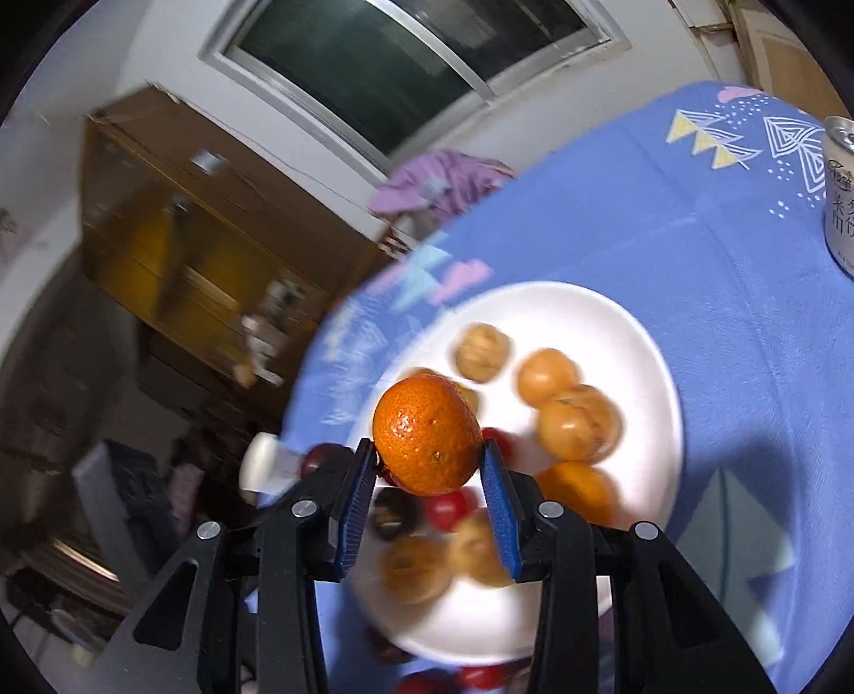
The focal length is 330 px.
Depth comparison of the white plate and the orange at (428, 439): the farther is the white plate.
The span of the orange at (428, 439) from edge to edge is 0.035 m.
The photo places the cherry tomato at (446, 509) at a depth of 0.181 m.
